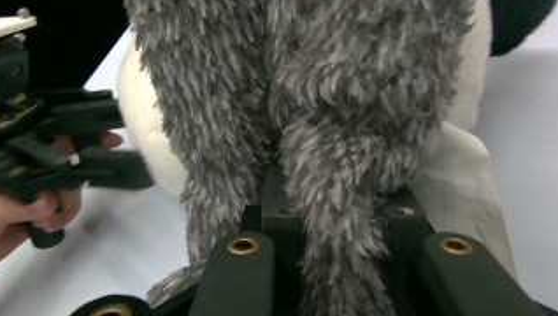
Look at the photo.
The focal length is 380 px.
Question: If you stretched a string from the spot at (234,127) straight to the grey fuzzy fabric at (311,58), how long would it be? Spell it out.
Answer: one inch

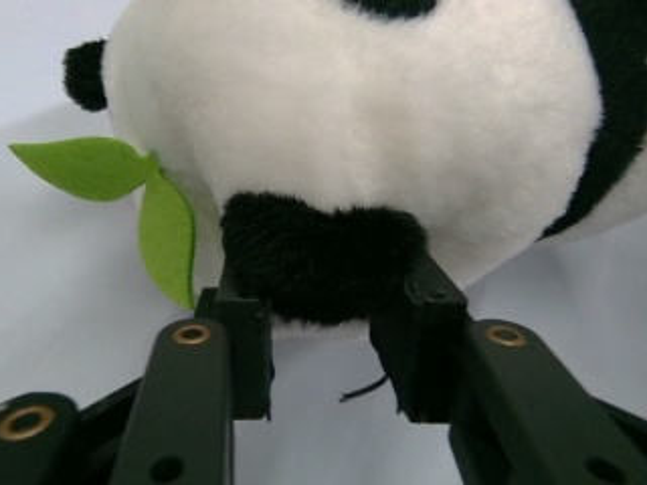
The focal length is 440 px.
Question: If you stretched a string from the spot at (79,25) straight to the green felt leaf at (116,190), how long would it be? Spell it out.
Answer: six inches

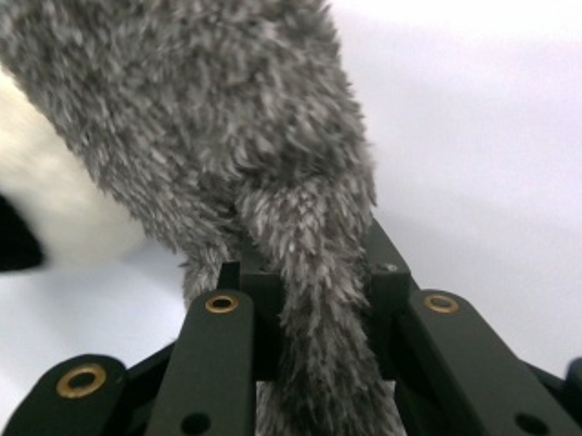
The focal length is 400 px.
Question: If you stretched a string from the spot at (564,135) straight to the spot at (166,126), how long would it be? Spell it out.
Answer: six inches

